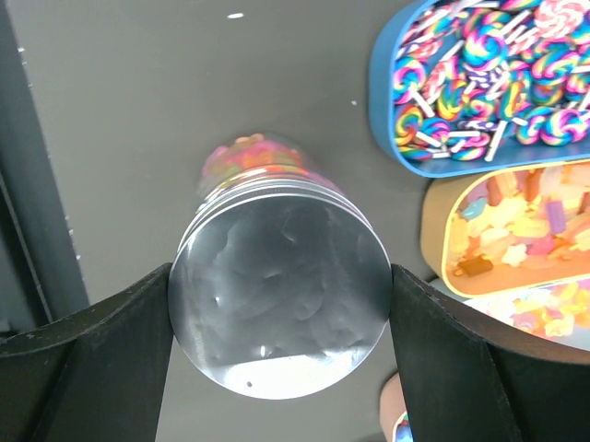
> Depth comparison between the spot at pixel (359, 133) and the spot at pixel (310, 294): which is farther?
the spot at pixel (359, 133)
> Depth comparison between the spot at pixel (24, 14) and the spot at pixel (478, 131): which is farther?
the spot at pixel (478, 131)
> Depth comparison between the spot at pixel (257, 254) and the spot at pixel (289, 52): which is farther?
the spot at pixel (289, 52)
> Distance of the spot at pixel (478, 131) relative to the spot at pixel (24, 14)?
approximately 10.9 inches
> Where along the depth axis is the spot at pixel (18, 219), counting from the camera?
approximately 9.4 inches
